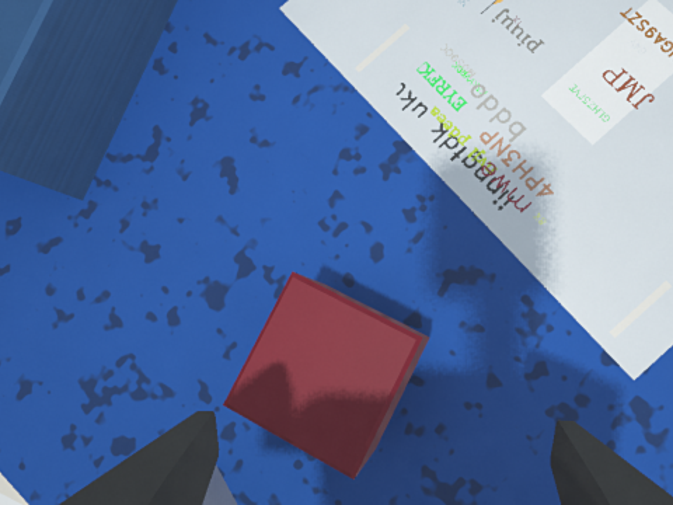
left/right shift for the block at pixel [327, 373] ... 0.7 inches left
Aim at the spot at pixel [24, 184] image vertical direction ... Up
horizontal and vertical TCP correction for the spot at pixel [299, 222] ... 1.5 inches left, 0.4 inches up
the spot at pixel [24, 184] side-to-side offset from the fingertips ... 6.3 inches left
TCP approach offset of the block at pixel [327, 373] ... 1.7 inches
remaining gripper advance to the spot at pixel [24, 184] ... 5.4 inches
